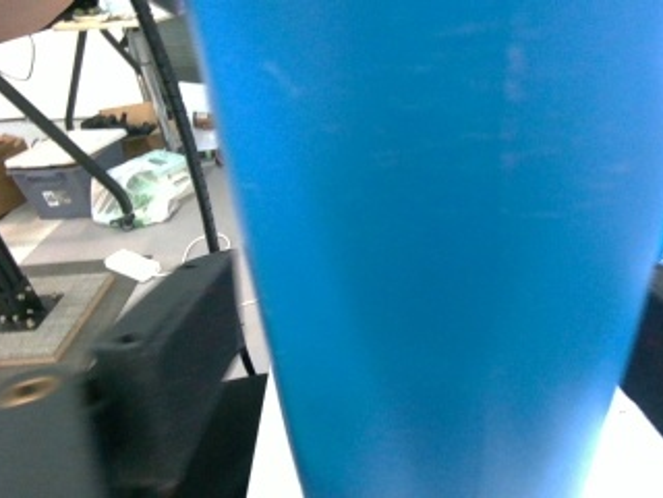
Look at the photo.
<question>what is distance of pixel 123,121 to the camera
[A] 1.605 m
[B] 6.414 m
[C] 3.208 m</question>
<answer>[C]</answer>
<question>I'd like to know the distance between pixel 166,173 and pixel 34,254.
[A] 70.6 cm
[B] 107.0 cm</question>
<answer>[A]</answer>
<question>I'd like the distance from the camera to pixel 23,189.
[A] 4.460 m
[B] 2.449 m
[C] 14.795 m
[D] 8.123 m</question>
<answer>[B]</answer>
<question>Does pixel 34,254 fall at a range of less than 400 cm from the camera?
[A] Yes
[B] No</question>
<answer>[A]</answer>
